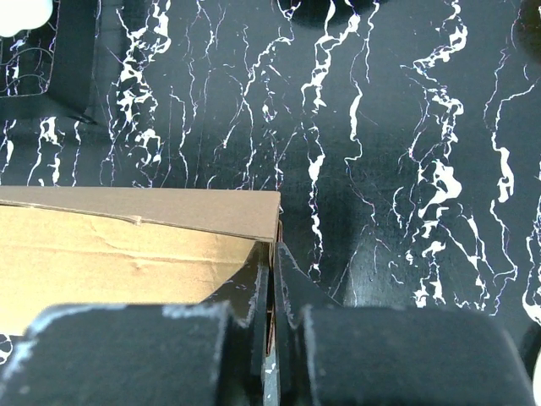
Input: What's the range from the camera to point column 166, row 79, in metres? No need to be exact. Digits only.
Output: 0.38
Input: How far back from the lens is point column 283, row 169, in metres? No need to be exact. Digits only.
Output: 0.34
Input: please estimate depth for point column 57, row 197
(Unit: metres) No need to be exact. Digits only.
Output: 0.18
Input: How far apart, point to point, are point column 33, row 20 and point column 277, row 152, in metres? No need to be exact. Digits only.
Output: 0.32
